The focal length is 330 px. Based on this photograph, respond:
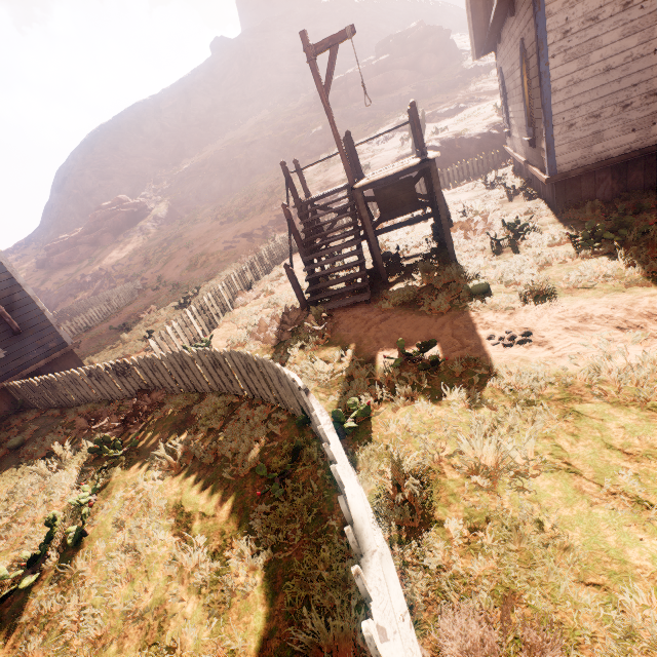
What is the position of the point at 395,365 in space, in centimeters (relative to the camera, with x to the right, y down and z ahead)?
(97, 54, 473)

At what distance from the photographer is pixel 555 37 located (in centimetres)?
658

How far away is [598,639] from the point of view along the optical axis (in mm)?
1931

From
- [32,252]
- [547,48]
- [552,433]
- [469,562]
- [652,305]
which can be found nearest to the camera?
[469,562]

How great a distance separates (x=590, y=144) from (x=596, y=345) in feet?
20.3

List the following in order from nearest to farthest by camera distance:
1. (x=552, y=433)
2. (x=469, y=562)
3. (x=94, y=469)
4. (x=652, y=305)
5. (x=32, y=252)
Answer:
(x=469, y=562) → (x=552, y=433) → (x=652, y=305) → (x=94, y=469) → (x=32, y=252)

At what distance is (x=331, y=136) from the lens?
118ft

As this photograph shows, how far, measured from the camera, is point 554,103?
707 centimetres

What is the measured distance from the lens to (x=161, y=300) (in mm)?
19953

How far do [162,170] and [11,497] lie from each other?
197 feet

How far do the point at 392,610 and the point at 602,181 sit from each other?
381 inches

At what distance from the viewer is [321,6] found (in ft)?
197

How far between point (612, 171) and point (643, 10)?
2760mm

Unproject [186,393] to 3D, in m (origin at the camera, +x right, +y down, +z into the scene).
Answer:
(-2.96, 1.36, 6.84)

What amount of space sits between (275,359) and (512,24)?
36.9 feet

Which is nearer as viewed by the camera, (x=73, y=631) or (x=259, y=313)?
(x=73, y=631)

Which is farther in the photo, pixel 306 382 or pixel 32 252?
pixel 32 252

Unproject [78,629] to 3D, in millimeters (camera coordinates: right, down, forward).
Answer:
(-2418, 2915, 3178)

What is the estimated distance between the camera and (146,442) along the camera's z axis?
5941 millimetres

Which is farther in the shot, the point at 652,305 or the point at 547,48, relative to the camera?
the point at 547,48

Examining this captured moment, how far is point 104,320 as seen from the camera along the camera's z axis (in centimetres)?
2059

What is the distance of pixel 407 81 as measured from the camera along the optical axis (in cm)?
3794

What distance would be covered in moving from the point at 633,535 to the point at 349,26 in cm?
884
